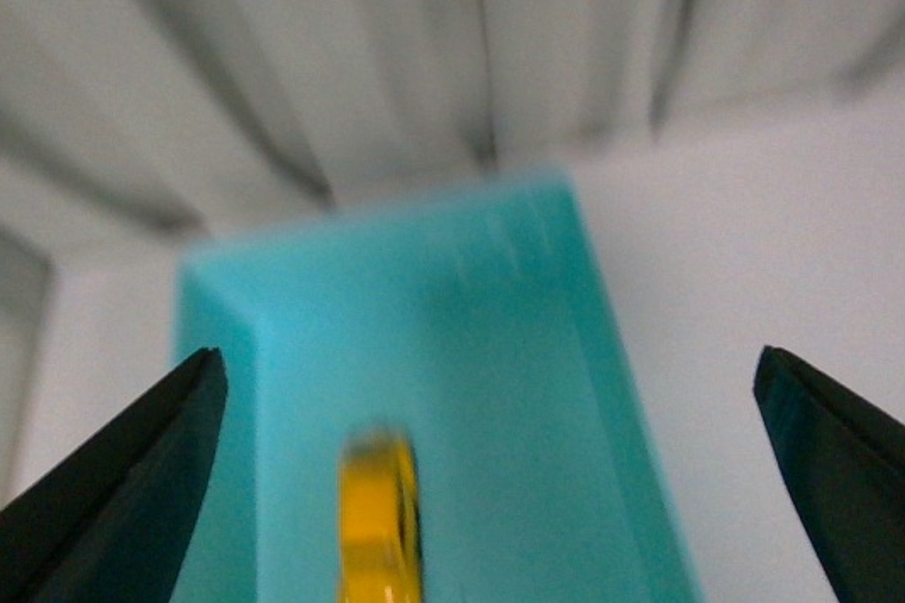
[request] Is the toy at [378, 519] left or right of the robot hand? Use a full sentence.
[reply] The side of the gripper that the toy at [378, 519] is on is the left.
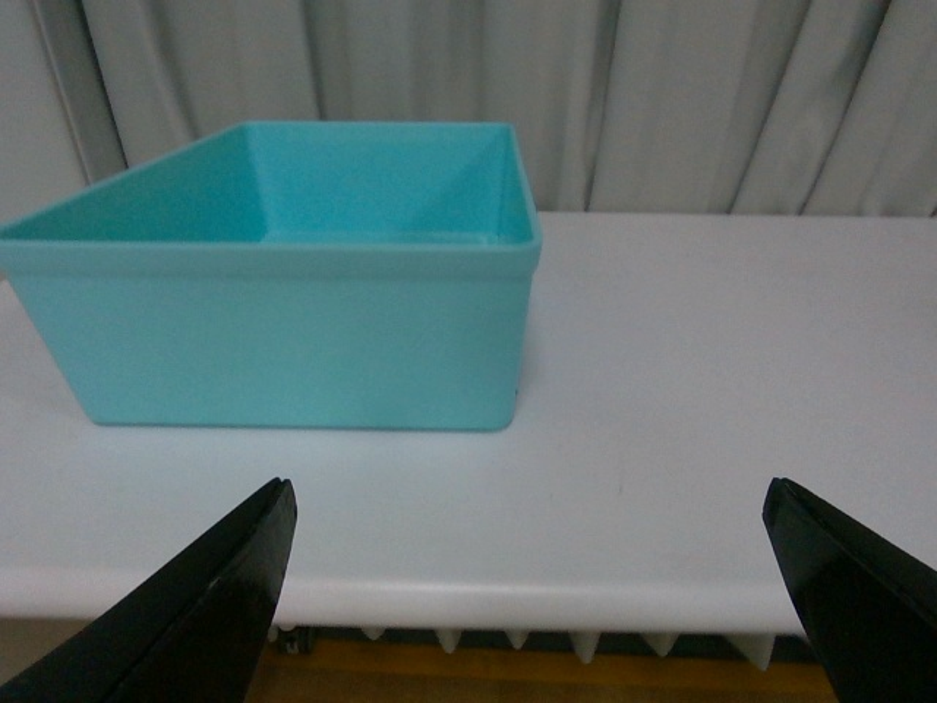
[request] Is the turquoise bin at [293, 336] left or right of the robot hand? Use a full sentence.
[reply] The side of the gripper that the turquoise bin at [293, 336] is on is the left.
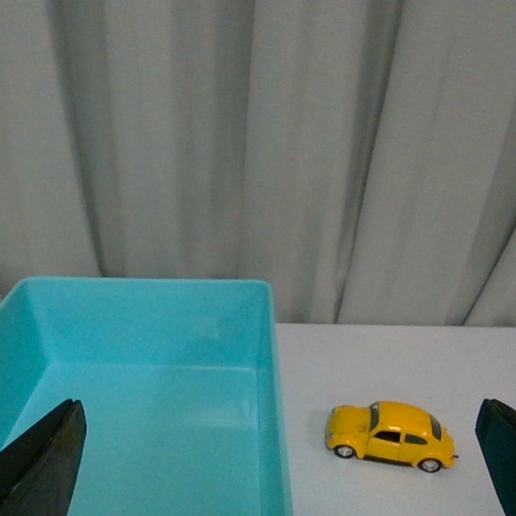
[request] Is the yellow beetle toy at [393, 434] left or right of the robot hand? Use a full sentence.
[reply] The side of the gripper that the yellow beetle toy at [393, 434] is on is the right.
